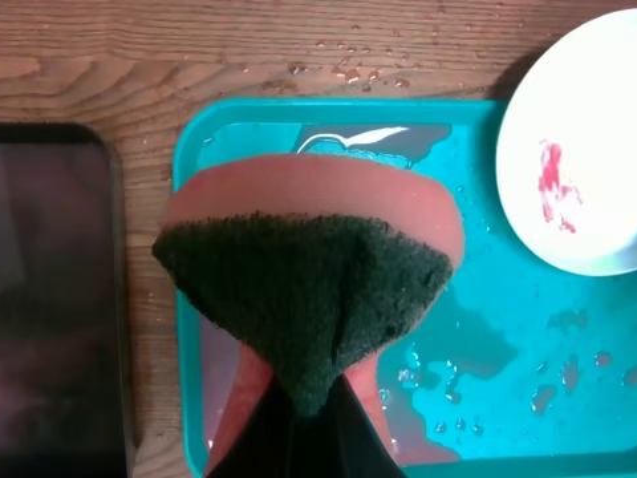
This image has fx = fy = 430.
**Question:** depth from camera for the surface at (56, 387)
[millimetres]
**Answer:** 317 mm.

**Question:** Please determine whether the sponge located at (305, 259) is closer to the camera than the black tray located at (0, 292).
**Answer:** Yes.

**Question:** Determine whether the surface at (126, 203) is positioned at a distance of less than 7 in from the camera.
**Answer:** No.

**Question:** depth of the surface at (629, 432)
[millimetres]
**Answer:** 375 mm.

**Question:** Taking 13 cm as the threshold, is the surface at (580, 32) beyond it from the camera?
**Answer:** Yes.

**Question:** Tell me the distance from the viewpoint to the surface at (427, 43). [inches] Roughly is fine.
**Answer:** 13 in.

